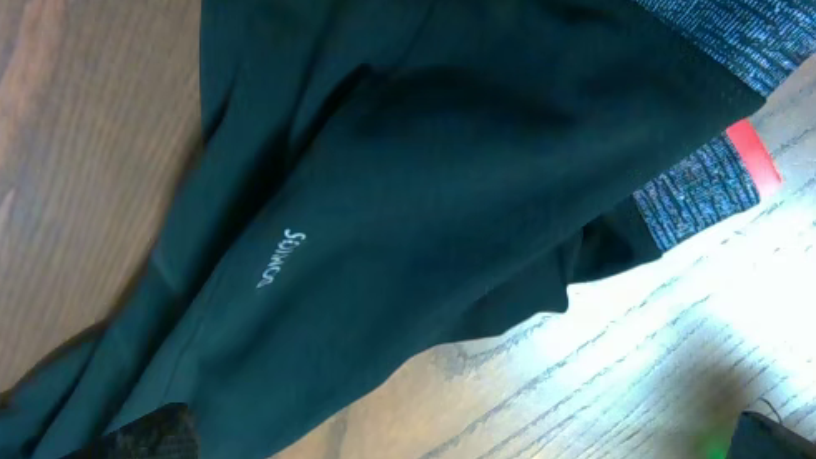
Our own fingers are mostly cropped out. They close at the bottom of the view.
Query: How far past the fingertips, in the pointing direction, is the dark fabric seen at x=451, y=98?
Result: 12.6 centimetres
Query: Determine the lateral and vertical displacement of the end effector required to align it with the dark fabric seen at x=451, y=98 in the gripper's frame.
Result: 0.5 centimetres to the left, then 4.1 centimetres up
